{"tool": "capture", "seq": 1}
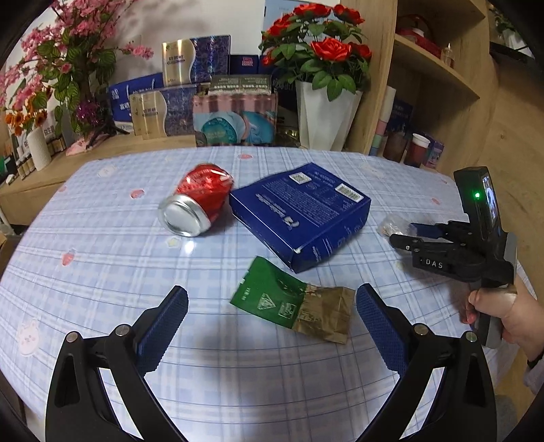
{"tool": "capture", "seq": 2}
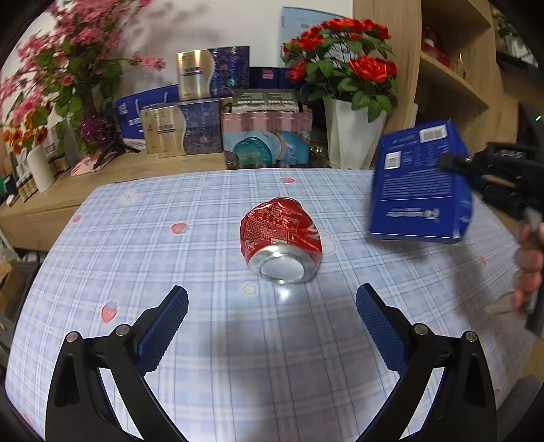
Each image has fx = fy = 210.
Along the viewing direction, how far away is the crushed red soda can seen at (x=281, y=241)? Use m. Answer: 0.198 metres.
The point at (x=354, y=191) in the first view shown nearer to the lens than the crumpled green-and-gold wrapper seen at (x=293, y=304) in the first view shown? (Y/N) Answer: N.
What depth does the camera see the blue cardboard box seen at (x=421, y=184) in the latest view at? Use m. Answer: 0.191 metres.
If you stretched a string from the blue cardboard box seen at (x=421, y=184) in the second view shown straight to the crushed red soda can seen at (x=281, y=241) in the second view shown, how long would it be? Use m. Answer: 0.174 metres.
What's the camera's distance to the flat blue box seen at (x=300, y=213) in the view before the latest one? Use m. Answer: 0.227 metres.
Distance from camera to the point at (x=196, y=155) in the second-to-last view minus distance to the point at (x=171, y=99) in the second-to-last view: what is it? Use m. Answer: -0.086 metres.
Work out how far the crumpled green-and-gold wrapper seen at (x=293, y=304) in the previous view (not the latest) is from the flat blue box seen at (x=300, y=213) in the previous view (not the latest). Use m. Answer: 0.101 metres.
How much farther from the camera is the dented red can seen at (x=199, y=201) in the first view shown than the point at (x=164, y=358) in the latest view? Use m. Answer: 0.058 metres.
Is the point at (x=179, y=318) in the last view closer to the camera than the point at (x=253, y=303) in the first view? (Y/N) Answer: Y.
